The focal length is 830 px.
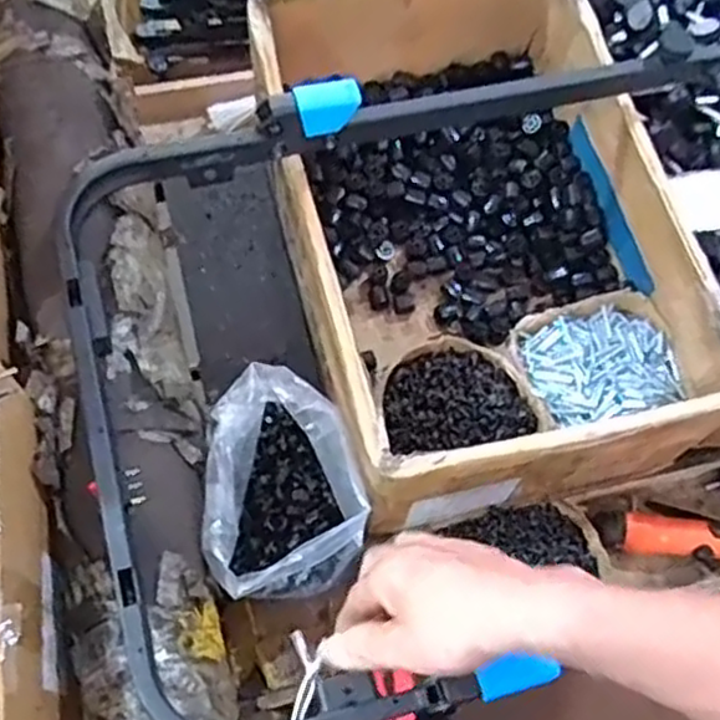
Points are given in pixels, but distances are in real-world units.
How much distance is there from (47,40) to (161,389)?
377 mm

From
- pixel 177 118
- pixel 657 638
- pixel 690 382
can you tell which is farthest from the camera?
pixel 177 118

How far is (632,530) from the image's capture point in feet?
2.73

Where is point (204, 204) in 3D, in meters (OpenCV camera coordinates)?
(-0.177, -0.174, 0.964)

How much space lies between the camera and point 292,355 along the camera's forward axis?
93.4 cm

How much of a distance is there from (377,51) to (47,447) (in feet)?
1.91

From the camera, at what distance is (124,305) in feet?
2.23

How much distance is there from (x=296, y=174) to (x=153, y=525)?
342 millimetres

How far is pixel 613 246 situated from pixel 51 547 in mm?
636

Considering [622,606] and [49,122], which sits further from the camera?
[49,122]

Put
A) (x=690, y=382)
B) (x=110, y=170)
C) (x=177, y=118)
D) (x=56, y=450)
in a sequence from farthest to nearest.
(x=177, y=118) > (x=690, y=382) > (x=110, y=170) > (x=56, y=450)

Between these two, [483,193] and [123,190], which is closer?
[123,190]

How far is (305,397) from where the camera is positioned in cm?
70.7

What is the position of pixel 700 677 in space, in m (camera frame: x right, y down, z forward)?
(0.175, 0.163, 0.414)

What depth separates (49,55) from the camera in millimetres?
806

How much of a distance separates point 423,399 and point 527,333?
0.13m

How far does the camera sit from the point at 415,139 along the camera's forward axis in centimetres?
95.2

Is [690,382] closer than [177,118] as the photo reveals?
Yes

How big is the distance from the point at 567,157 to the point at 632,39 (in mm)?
141

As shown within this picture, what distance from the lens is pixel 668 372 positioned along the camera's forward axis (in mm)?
803

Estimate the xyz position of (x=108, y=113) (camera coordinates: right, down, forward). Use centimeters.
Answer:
(-23.0, -22.3, 78.3)

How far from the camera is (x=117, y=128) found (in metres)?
0.77

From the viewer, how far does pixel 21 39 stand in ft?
2.62
